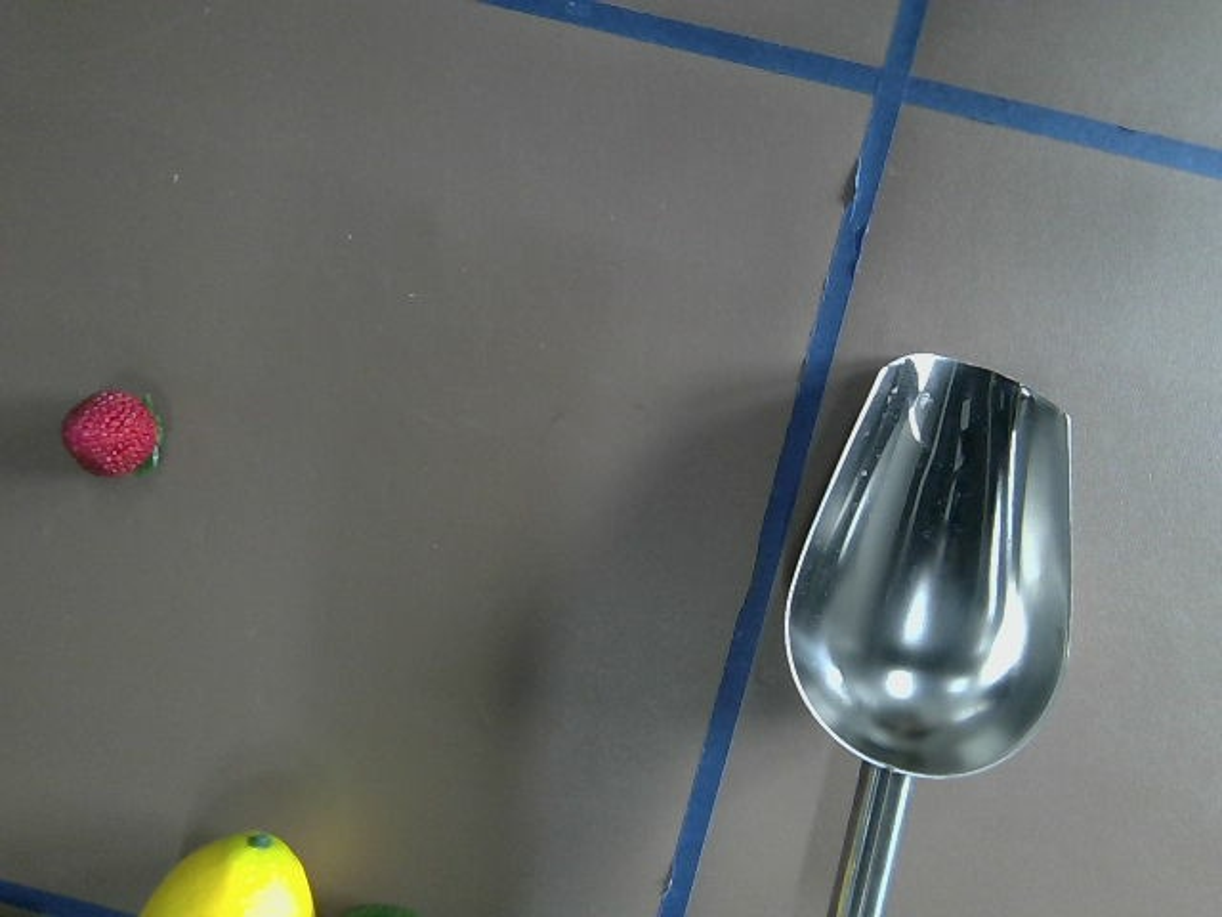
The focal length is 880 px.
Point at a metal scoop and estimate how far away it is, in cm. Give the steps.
Position in the image: (927, 612)
Edge pixels: (787, 636), (1068, 636)
Apparent size = 1068 − 787 = 281 px
Actual size ≈ 9.5 cm
Distance from the camera = focal length × actual size / apparent size = 880 × 9.5 / 281 = 29.8 cm
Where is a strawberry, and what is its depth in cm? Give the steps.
Position in the image: (111, 430)
Edge pixels: (103, 392), (121, 474)
Apparent size = √((121 − 103)² + (474 − 392)²) = 84 px
Actual size ≈ 3.1 cm
Distance from the camera = focal length × actual size / apparent size = 880 × 3.1 / 84 = 32.5 cm
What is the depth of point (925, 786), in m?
0.346
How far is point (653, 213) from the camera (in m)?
0.332
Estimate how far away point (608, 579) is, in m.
0.344
